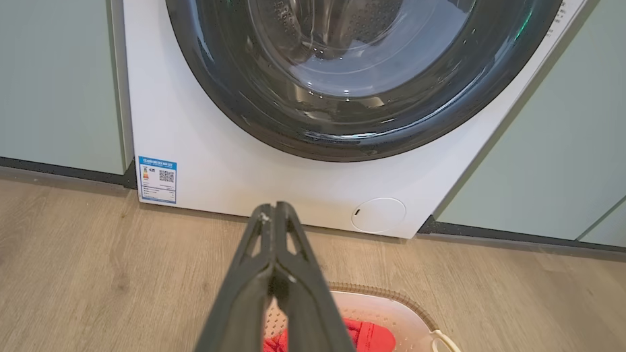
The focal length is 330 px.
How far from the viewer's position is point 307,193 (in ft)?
2.14

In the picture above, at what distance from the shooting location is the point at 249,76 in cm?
46.7

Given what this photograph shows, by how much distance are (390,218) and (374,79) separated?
0.33 meters

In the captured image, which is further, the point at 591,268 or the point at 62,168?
the point at 591,268

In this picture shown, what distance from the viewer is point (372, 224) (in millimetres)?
737

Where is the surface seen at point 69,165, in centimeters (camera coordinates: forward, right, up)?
(57.7, -45.8, 1.9)

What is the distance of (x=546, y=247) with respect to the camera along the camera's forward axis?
96.3cm

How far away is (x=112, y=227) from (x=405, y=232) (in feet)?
2.03

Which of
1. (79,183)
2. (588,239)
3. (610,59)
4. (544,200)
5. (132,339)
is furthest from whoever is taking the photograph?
(588,239)

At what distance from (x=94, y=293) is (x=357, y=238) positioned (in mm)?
530

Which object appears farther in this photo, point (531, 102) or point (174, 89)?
point (531, 102)

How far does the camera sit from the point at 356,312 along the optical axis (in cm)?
50.2

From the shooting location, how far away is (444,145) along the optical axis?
60.6 cm

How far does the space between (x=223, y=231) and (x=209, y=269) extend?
0.307 ft

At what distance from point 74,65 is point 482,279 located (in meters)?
0.92

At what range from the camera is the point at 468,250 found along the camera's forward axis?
2.838 feet

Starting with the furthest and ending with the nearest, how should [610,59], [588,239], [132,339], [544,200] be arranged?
[588,239] → [544,200] → [610,59] → [132,339]

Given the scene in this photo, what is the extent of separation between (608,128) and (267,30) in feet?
2.15

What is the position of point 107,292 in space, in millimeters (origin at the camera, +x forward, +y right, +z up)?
(520, -342, -195)

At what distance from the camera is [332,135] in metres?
0.53

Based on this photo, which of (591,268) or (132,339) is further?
(591,268)

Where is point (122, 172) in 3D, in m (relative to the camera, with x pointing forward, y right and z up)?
(0.601, -0.365, 0.005)

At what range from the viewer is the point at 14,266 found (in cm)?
50.2
